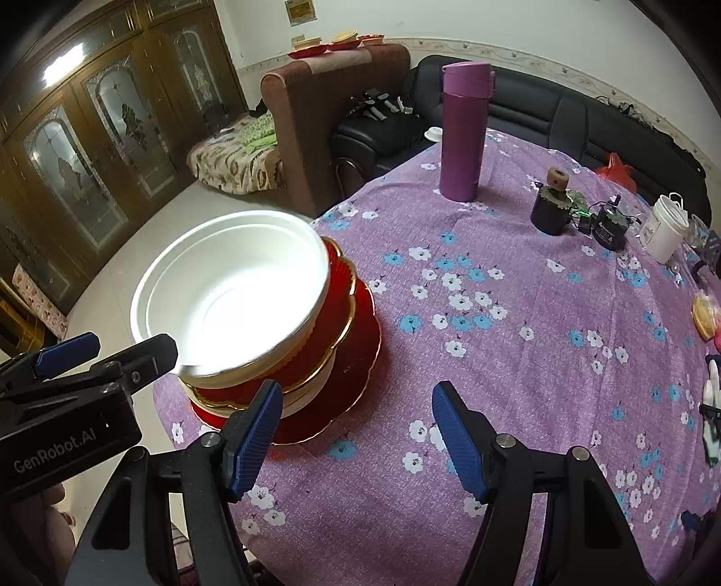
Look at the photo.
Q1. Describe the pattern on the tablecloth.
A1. It has small white and blue flowers scattered over a purple background.

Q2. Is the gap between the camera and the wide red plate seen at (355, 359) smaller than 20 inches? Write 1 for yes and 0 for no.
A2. 1

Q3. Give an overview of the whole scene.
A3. A table in a living room holds a stack of dishes, a tall bottle and several small items near its far edge. Behind it are a sofa and a brown armrest, with wooden doors with decorated glass panels on the left. Parts of black grippers with blue pads show in the foreground.

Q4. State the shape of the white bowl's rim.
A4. Round

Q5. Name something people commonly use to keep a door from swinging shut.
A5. A doorstop

